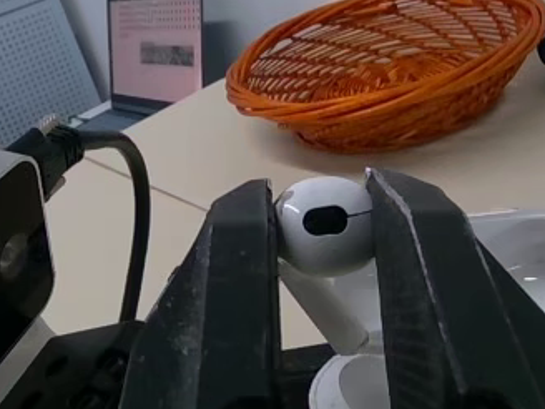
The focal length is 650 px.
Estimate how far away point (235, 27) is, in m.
0.957
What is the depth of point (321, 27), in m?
0.677
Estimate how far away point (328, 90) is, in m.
0.638
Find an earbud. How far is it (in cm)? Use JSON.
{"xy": [324, 211], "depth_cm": 9.7}
